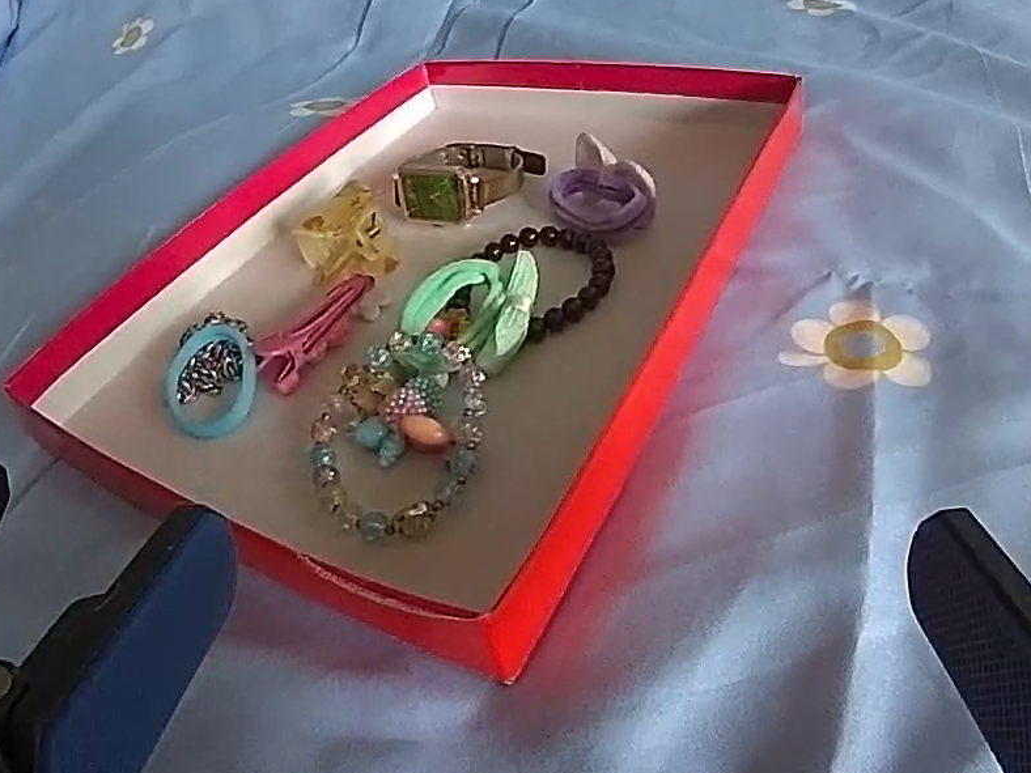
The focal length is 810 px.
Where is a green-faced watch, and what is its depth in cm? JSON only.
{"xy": [459, 179], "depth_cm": 32.1}
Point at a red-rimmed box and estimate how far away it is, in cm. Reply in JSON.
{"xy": [96, 410], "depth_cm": 26.0}
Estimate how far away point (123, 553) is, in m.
0.20
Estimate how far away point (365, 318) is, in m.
0.29
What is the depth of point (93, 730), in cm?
6.2
